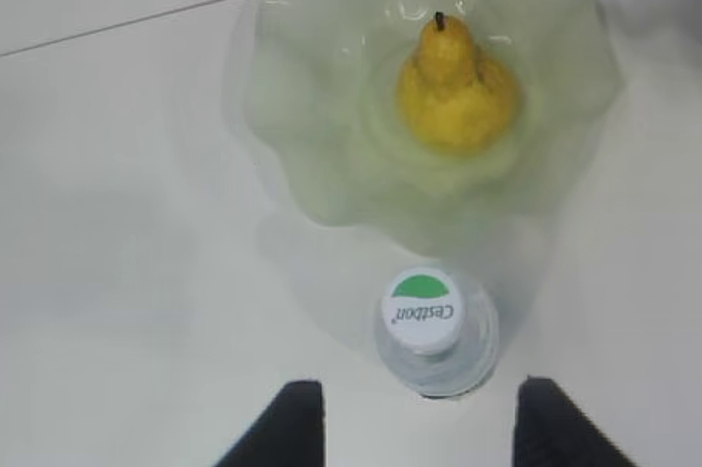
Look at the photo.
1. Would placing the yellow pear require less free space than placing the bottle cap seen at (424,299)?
no
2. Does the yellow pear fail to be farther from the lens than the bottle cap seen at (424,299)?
no
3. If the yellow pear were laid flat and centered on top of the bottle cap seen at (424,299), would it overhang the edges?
yes
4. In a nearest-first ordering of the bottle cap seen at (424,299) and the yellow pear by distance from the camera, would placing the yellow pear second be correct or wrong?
correct
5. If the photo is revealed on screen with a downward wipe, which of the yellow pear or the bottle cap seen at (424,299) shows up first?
the yellow pear
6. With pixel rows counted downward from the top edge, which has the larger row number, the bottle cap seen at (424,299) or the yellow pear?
the bottle cap
